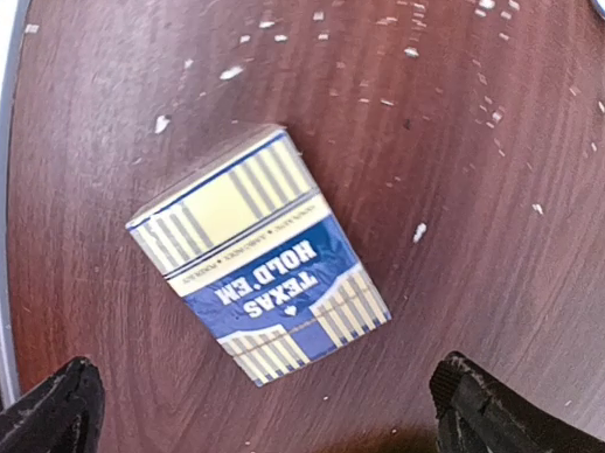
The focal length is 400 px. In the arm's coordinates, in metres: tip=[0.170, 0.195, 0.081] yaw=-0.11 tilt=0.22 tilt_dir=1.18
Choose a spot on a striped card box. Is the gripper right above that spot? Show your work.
Striped card box: at (247, 239)
Going straight down, the gripper lands at: (258, 293)
Gap right in the image: about -0.003 m
Gap up in the image: about 0.022 m
Image right, in the arm's axes = (cos(yaw), sin(yaw)) = (cos(-0.11), sin(-0.11)) = (0.994, -0.110)
Image up, in the arm's axes = (-sin(yaw), cos(yaw)) = (0.110, 0.994)
Move = gap right * image right + gap up * image up = -0.003 * (0.994, -0.110) + 0.022 * (0.110, 0.994) = (-0.001, 0.022) m
Goal = tip + move = (0.170, 0.195) + (-0.001, 0.022) = (0.169, 0.217) m
Distance to move = sqrt((-0.001)^2 + 0.022^2) = 0.022 m
Lined up (within 0.02 m)? 0.022 >= 0.02, so no
